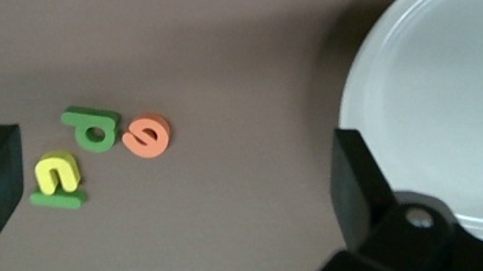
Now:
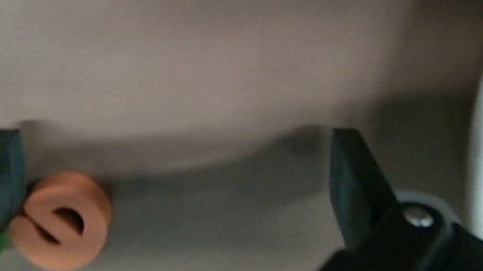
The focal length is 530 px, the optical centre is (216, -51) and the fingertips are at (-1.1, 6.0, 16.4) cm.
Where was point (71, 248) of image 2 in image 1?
[152, 147]
